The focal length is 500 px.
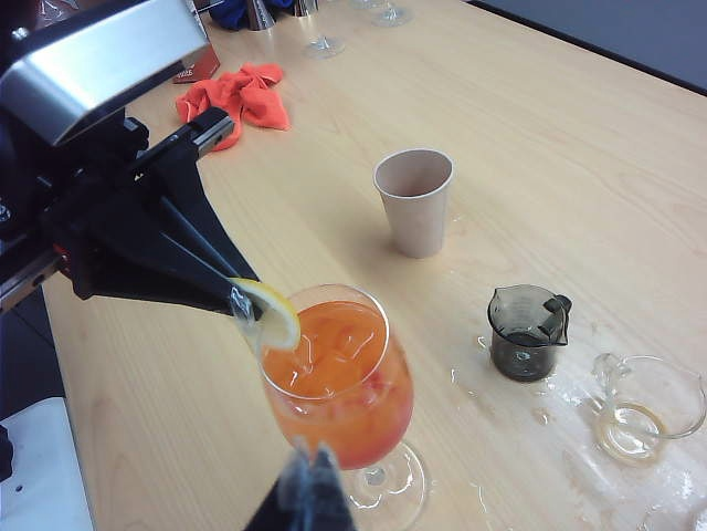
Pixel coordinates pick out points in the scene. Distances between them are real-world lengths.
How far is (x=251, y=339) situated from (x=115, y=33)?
14.2 cm

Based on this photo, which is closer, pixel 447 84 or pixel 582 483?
pixel 582 483

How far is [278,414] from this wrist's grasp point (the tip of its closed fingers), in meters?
0.152

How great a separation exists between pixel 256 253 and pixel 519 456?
34.1 centimetres

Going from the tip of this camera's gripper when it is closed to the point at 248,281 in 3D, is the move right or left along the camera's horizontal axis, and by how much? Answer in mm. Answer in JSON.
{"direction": "left", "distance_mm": 42}

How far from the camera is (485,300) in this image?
47.7 cm

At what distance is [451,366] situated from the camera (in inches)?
17.20

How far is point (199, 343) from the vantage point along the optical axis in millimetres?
497

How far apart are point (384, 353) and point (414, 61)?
0.680 meters

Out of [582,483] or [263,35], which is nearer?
[582,483]

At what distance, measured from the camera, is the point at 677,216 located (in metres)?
0.510

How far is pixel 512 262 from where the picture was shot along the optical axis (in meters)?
0.502

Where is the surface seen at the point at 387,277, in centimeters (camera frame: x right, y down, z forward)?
(2.8, 1.4, 51.6)

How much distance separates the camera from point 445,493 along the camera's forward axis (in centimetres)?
37.0

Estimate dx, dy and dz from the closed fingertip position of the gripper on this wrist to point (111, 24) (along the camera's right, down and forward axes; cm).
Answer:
(-6.8, -11.1, 6.0)

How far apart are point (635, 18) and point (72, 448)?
7.283ft

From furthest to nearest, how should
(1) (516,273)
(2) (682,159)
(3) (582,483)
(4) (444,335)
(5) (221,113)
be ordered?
(2) (682,159), (1) (516,273), (4) (444,335), (3) (582,483), (5) (221,113)

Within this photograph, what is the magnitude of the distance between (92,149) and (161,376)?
0.309 meters

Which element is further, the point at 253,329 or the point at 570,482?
the point at 570,482

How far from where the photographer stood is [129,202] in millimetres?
213

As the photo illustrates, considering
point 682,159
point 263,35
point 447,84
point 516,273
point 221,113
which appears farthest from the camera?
point 263,35

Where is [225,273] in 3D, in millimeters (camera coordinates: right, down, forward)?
(-62, 5, 233)

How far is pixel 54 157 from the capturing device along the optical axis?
20.9cm

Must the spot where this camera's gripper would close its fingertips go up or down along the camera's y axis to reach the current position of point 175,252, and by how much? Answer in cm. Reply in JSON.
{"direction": "up", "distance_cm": 4.2}

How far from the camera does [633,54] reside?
198.9cm

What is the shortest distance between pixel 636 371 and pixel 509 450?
0.126 m

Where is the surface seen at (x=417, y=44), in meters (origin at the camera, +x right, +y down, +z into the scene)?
(0.095, -0.365, 0.840)
